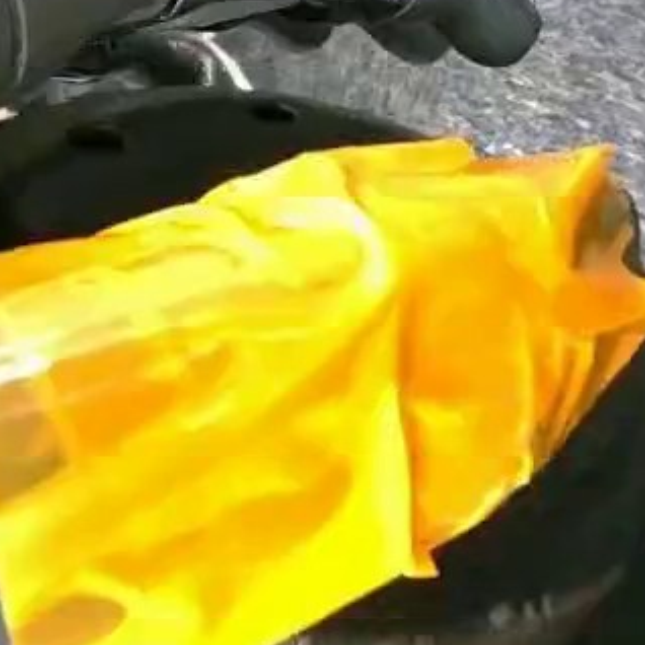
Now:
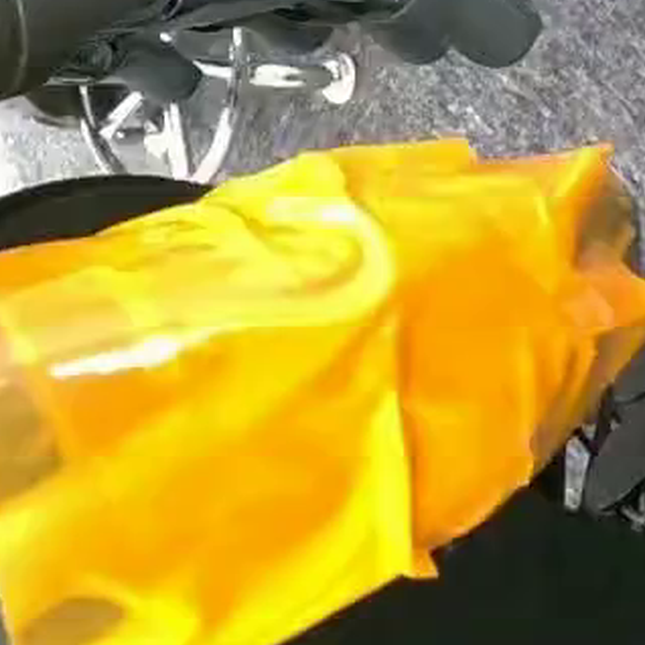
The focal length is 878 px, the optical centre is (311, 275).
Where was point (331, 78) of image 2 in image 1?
hidden
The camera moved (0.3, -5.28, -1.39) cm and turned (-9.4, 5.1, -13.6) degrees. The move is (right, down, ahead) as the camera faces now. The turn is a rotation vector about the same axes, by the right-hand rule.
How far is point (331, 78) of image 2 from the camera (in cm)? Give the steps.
Same point in image 1: hidden, so can't triangulate
Depth by eye ≈ 84.1 cm
